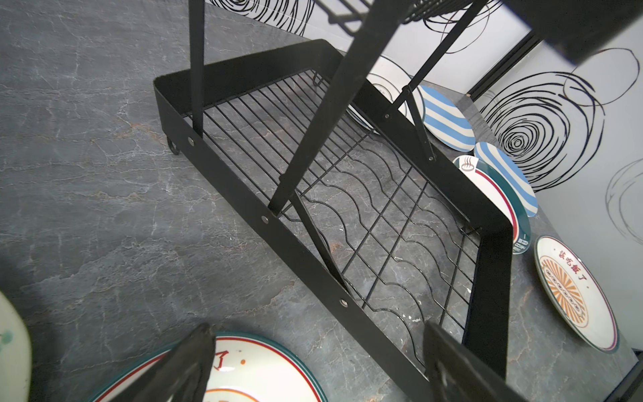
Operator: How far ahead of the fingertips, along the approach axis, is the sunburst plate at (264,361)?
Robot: 47 millimeters
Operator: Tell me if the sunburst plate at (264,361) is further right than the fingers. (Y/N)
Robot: N
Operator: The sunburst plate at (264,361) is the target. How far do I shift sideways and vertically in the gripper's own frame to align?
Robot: left: 45 millimeters, down: 104 millimeters
